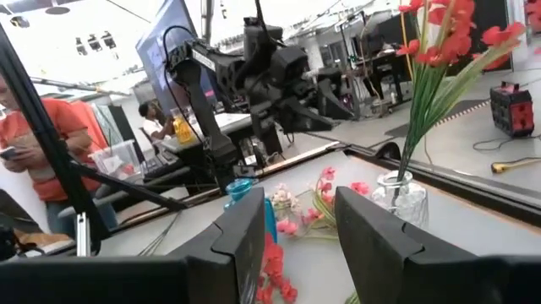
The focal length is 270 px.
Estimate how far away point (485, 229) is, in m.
0.357
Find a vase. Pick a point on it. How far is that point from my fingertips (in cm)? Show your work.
Where the fingertips would meet: at (300, 200), depth ≈ 10.9 cm
Vase: at (401, 195), depth ≈ 35.6 cm
Ahead = object depth − fingertip depth = 35.6 − 10.9 = 24.7 cm
Right of the fingertips ≈ 15.6 cm
Down from the fingertips ≈ 3.5 cm
Straight-line distance = √(ahead² + right² + down²) = √(24.7² + 15.6² + 3.5²) = 29.4 cm
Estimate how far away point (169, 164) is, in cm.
114.1
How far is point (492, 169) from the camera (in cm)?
246.6
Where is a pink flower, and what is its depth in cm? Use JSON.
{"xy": [327, 173], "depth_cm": 50.4}
